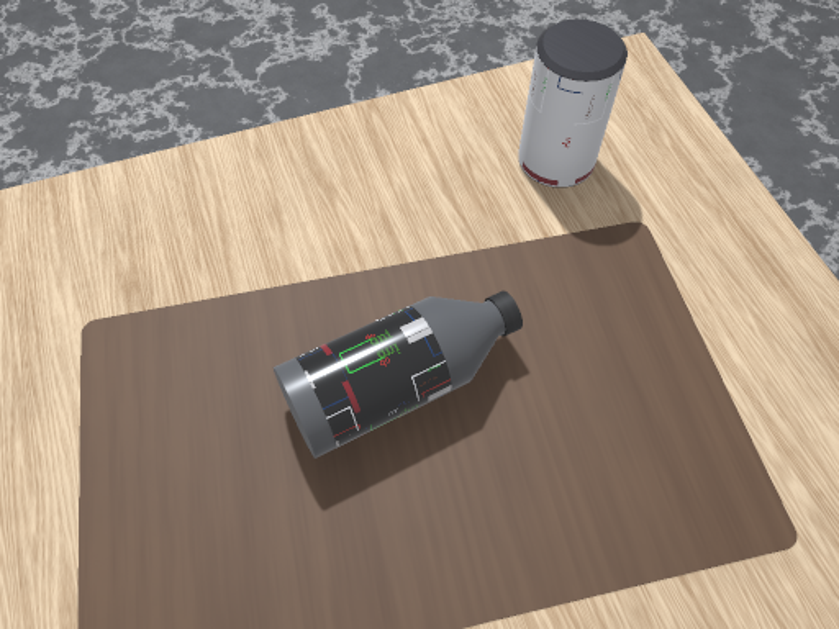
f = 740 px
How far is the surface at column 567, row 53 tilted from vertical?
around 90 degrees
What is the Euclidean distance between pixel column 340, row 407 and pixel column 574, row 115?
around 28 cm
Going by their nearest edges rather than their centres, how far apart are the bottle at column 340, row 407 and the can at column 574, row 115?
around 14 cm
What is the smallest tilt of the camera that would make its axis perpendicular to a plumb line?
around 59 degrees
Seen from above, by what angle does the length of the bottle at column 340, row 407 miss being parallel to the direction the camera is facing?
around 61 degrees
